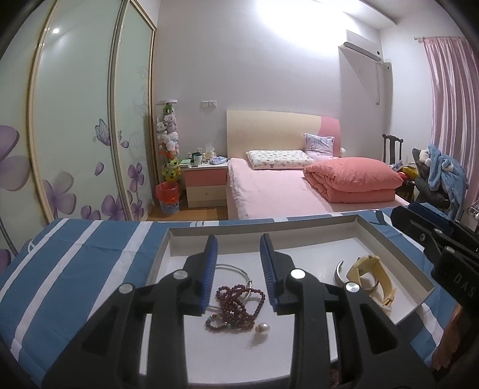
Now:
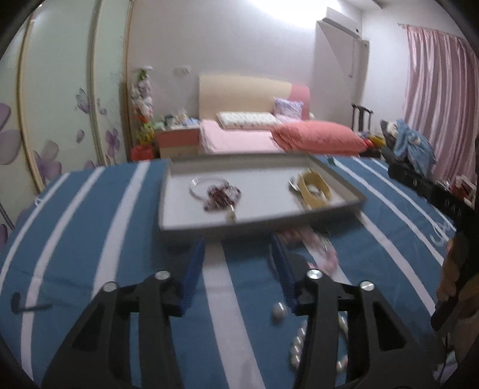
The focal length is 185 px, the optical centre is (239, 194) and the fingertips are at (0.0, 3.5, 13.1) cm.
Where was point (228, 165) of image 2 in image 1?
[249, 241]
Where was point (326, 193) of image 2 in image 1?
[387, 289]
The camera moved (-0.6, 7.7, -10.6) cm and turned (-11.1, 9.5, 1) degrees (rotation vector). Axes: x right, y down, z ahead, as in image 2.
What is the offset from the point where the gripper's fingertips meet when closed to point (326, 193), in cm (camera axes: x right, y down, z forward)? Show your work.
Same point in image 1: (387, 289)
Lens distortion: too large to triangulate
Depth by eye: about 29.9 cm
Right of the camera: about 15.5 cm
Down from the camera: about -0.3 cm
From the fingertips = (right, down, depth) - fingertips = (15.5, -0.3, 29.9) - (0.0, 3.5, 13.1) = (15.5, -3.8, 16.8) cm
Between the fingers? no
